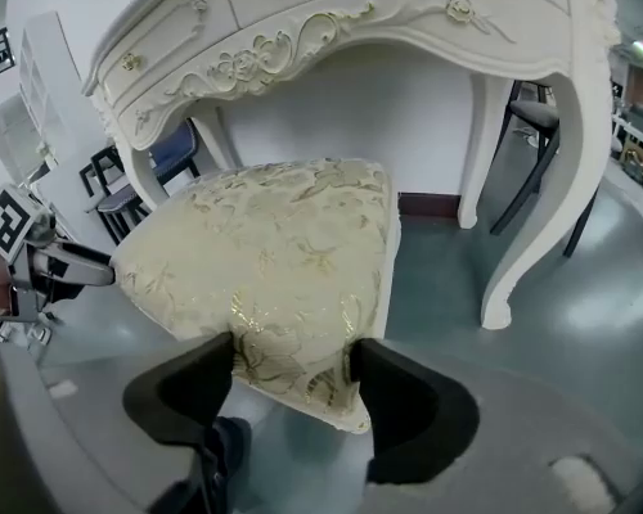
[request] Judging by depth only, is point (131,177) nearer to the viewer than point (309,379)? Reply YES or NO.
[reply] NO.
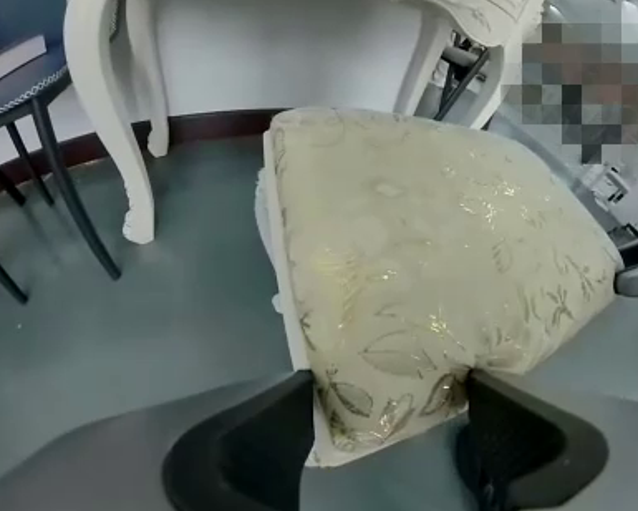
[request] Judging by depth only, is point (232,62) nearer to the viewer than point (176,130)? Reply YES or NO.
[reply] YES.
